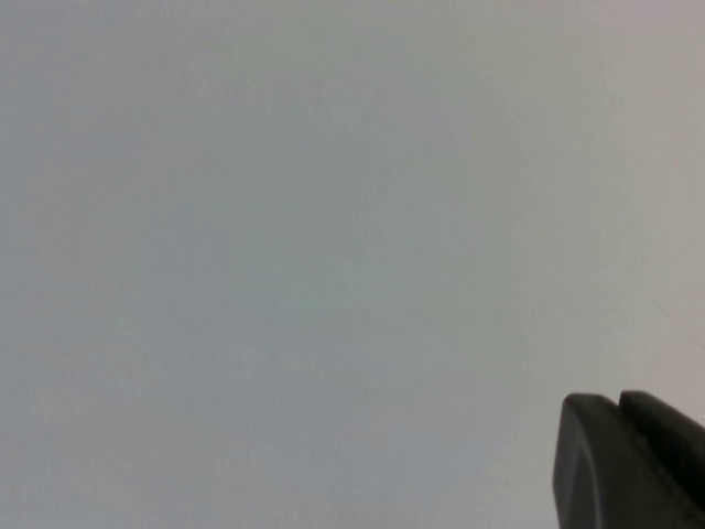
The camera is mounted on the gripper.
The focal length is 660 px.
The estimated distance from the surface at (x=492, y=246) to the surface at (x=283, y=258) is 6.7 in.
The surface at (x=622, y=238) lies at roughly 22.2 in from the camera.
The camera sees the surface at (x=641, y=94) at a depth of 21.4 in.
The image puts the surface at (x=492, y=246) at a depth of 21.5 in.
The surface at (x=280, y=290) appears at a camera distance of 20.5 in.
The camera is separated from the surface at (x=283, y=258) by 20.4 in.
